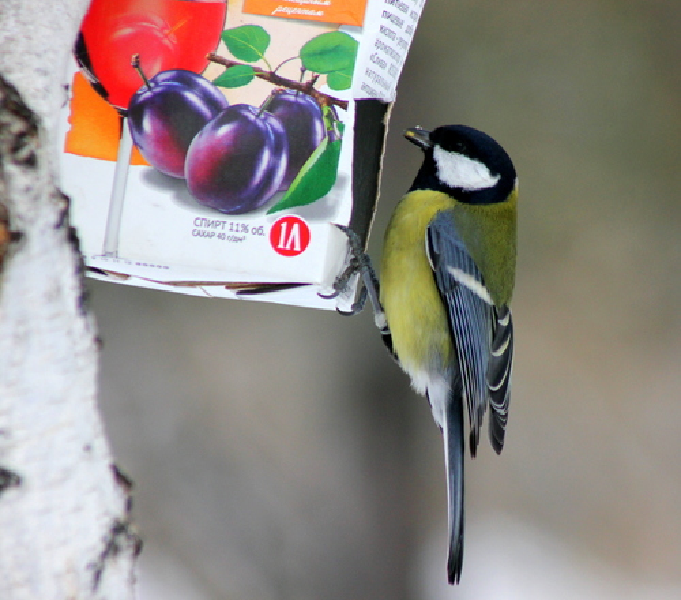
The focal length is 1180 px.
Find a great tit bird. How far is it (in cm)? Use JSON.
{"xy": [454, 293], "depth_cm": 33.9}
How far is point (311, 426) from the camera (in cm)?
43.9
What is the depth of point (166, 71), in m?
0.283
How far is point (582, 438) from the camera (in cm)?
45.3
